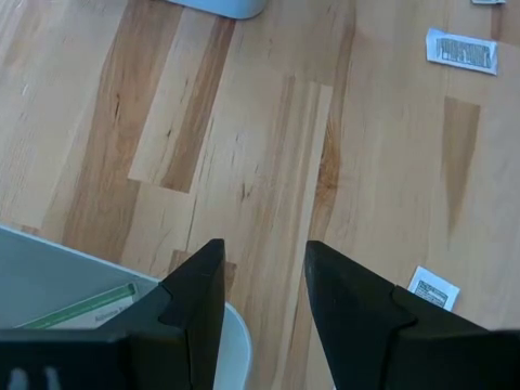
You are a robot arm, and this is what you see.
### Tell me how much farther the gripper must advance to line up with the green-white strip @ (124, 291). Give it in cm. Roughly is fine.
9cm

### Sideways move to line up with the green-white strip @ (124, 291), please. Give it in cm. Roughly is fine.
left 8cm

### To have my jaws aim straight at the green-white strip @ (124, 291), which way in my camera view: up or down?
down

